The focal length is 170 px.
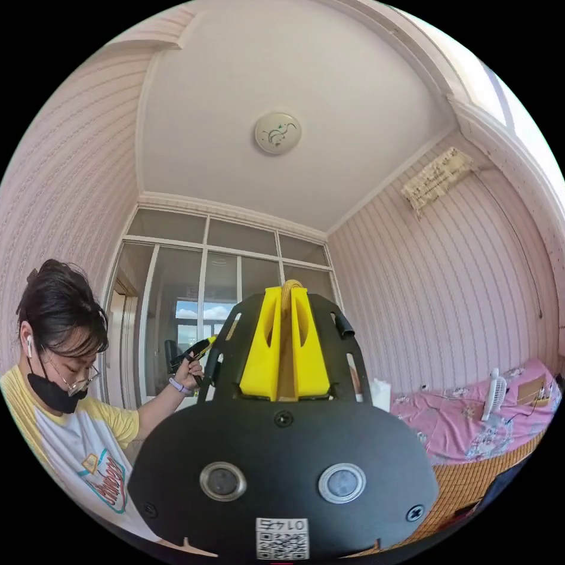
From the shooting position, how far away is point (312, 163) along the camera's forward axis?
64.05 inches

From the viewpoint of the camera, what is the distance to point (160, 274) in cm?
160.3

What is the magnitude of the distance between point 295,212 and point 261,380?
101.28 inches

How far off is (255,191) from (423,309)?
8.032ft

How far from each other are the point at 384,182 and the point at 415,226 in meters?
0.769

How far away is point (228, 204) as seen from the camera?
2144 mm

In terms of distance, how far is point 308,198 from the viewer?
2.134 meters

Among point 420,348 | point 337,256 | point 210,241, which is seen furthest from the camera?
point 337,256

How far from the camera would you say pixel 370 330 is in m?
2.004

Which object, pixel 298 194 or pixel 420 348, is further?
pixel 298 194

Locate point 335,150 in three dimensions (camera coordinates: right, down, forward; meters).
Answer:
(0.572, -1.453, 1.458)

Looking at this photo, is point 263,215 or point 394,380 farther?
point 263,215

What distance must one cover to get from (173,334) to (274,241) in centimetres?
178.2

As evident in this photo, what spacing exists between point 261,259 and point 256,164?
1.180m

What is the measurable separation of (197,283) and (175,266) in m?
0.344

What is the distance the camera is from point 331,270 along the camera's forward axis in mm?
2603

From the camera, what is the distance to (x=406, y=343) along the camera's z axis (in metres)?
1.542

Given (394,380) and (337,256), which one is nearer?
(394,380)

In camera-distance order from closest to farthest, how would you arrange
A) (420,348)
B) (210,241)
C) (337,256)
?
(420,348) → (210,241) → (337,256)

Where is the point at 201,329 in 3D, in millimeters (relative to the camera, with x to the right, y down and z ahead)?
(-852, 491, 1600)

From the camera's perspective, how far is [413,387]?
4.378 ft

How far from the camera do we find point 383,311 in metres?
1.859

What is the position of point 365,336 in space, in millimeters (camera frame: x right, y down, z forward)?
(1144, 731, 2059)
